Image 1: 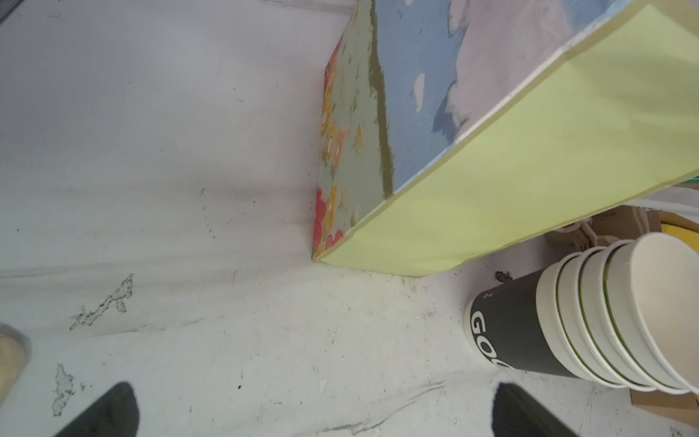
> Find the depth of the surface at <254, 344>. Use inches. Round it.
approx. 11 inches
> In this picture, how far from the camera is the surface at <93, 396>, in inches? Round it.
approx. 9 inches
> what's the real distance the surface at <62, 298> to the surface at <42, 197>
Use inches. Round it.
approx. 3 inches
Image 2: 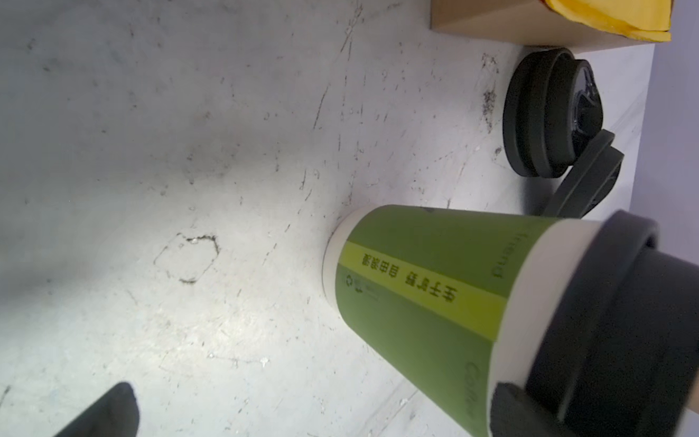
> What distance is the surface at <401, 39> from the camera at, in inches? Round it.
approx. 8 inches
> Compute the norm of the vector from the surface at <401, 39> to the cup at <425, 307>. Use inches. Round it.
approx. 5 inches
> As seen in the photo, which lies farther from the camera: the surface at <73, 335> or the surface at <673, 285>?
the surface at <73, 335>
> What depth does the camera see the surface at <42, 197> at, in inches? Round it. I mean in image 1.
approx. 10 inches
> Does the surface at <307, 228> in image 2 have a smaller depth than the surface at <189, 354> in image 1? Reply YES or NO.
YES
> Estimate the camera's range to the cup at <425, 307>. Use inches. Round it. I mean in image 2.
approx. 5 inches
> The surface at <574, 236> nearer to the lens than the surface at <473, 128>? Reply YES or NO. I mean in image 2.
YES
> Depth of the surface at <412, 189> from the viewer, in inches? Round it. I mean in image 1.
approx. 7 inches
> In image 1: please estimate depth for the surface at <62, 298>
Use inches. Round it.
approx. 9 inches
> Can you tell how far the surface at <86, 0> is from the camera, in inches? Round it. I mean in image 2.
approx. 4 inches
